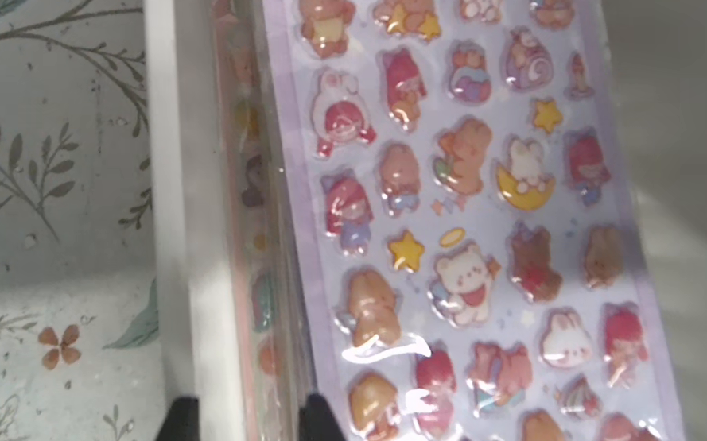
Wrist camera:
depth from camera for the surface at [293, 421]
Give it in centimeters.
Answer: The depth is 12.6 cm.
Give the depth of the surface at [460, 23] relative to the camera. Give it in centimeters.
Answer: Roughly 13.7 cm from the viewpoint.
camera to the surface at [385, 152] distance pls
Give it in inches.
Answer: The surface at [385, 152] sits about 5.2 in away.
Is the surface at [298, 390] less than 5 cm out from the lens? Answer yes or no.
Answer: No.
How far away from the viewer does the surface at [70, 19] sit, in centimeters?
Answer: It's about 14.2 cm away.
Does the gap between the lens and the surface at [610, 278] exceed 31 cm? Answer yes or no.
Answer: No.
